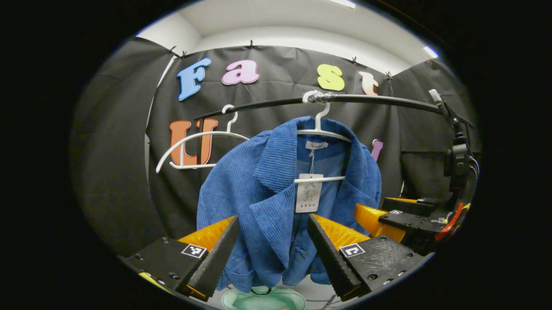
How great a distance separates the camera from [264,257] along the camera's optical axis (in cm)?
17.4

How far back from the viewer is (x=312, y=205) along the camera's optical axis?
220mm

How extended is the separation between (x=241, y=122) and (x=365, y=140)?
2.176ft

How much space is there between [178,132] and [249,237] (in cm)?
68.7

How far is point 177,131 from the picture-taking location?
1.915 ft

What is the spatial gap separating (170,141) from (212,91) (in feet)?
1.253

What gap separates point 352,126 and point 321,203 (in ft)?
1.902

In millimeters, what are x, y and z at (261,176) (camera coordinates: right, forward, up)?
(-18, 178, -27)

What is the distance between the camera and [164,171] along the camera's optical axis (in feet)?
1.931

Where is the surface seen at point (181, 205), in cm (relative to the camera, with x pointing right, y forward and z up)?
(-54.2, 62.0, -30.8)

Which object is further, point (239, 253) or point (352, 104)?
point (352, 104)

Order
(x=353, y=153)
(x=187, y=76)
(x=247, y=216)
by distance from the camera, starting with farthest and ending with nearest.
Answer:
(x=187, y=76), (x=353, y=153), (x=247, y=216)

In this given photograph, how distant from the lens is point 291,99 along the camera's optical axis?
9.16 inches

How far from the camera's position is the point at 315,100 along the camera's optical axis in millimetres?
207

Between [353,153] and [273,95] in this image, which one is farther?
[273,95]

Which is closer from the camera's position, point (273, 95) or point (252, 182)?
point (252, 182)

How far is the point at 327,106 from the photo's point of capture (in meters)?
0.206

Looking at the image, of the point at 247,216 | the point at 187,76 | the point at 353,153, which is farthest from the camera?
the point at 187,76

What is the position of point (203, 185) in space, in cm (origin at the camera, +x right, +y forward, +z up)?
(-10.9, 18.5, -4.7)

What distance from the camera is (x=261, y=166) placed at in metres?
0.180

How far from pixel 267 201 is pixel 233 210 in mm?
60

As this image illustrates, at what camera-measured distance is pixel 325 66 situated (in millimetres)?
598

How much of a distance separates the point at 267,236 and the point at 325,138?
0.639ft
